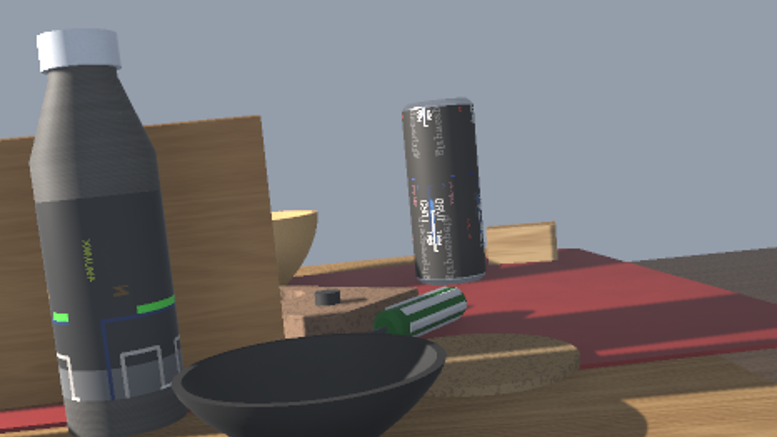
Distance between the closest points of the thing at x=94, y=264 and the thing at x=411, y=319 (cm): 5.7 cm
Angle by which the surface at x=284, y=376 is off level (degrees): 45 degrees
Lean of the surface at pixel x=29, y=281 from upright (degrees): 0 degrees
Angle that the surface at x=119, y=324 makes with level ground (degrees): 90 degrees
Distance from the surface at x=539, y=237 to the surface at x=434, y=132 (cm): 14.9 cm
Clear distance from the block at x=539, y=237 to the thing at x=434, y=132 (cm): 4.7 cm
